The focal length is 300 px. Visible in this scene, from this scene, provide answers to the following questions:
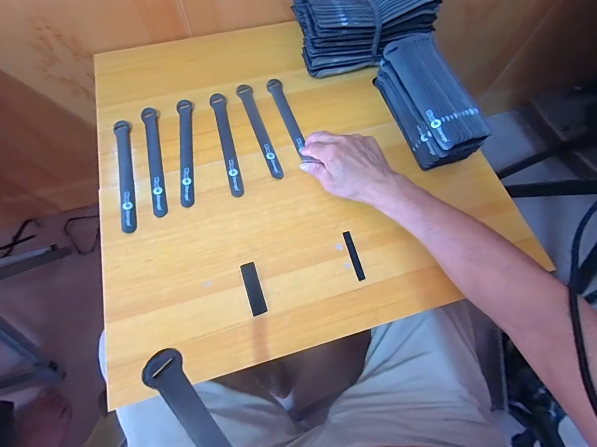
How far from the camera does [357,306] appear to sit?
1.284ft

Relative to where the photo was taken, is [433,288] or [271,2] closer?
[433,288]

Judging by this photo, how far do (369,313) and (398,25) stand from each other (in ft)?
1.495

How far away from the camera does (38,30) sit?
20.04 inches

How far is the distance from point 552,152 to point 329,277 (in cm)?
124.2

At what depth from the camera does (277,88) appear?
21.03 inches

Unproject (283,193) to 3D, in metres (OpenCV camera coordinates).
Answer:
(-0.023, -0.045, 0.450)

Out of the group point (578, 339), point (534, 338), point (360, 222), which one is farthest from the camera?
point (360, 222)

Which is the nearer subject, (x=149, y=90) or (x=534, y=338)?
(x=534, y=338)

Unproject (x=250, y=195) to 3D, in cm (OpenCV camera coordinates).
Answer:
(-7.3, -4.2, 45.3)

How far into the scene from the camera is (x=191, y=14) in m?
0.550

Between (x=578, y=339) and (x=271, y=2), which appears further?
(x=271, y=2)

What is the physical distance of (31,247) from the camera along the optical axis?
958 millimetres

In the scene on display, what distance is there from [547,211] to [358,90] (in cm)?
83.7

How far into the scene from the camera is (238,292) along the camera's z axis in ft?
1.297

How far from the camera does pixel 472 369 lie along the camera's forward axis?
17.45 inches

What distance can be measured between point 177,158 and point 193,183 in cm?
5.4

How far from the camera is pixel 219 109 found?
1.687 feet

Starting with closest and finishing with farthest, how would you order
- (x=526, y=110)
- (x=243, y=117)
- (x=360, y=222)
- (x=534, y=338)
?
(x=534, y=338) < (x=360, y=222) < (x=243, y=117) < (x=526, y=110)

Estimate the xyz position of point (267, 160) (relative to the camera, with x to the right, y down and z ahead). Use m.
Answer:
(-0.050, -0.099, 0.475)

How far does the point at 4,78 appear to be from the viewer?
0.583 m

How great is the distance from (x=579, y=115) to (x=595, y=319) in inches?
44.33

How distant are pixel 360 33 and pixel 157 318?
515 mm
